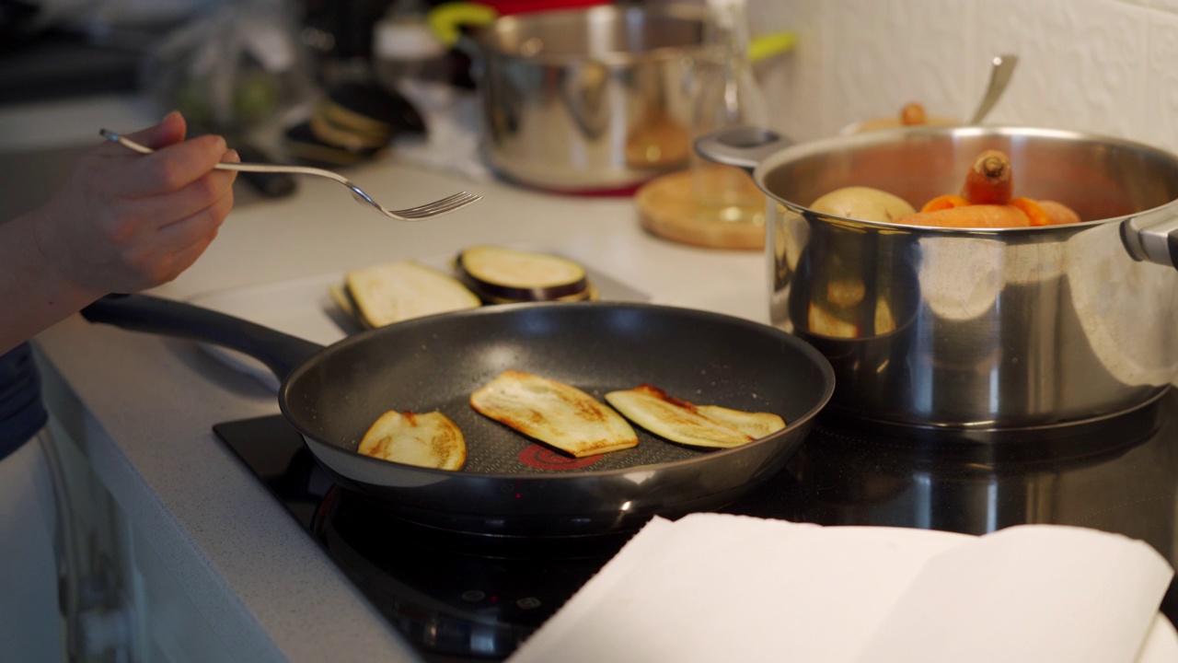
camera depth of the frying pan @ (495, 448): 37 inches
camera depth of the fork handle @ (227, 164): 33 inches
camera depth of the round eggplant slice @ (520, 275): 45 inches
the fork handle @ (227, 164) real-world length: 4 inches
